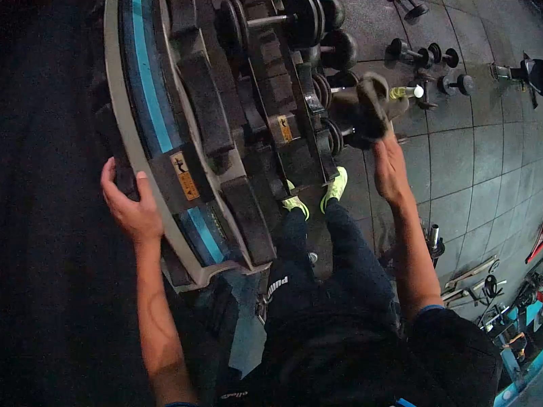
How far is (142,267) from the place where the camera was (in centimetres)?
27.6

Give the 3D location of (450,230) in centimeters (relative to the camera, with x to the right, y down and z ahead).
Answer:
(152.8, 23.0, 130.5)

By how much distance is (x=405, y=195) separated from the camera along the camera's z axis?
0.299 meters

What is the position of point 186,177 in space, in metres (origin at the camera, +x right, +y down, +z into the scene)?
(-0.145, -0.044, 0.336)

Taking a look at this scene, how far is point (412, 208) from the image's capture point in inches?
11.89

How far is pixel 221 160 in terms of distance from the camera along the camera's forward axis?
0.319m

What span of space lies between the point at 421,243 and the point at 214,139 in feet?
1.235

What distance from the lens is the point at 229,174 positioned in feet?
1.097

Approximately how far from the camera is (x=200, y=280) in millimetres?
375

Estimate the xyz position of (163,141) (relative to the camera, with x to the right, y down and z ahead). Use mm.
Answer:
(-192, -107, 322)

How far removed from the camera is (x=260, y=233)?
1.161 feet

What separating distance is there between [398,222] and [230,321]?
78.7cm

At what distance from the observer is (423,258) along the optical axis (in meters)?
0.284

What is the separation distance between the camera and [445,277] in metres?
1.530
